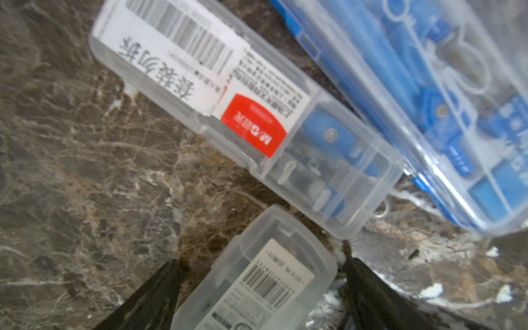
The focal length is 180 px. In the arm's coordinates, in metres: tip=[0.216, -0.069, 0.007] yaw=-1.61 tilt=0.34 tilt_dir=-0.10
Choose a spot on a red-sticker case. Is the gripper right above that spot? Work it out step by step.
Red-sticker case: at (251, 125)
Going straight down, the gripper lands at: (262, 267)
Offset right in the image ≈ -0.004 m
Offset up in the image ≈ 0.067 m
Image right, in the arm's axes = (cos(yaw), sin(yaw)) = (cos(-1.61), sin(-1.61)) = (-0.039, -0.999)
Image up, in the arm's axes = (-sin(yaw), cos(yaw)) = (0.999, -0.039)
Move = offset right × image right + offset up × image up = -0.004 × (-0.039, -0.999) + 0.067 × (0.999, -0.039) = (0.067, 0.001) m
Goal = tip + move = (0.216, -0.069) + (0.067, 0.001) = (0.283, -0.068) m
Length of the move = √(0.067² + 0.001²) = 0.067 m
Lined up (within 0.02 m)? 0.067 ≥ 0.02, so no
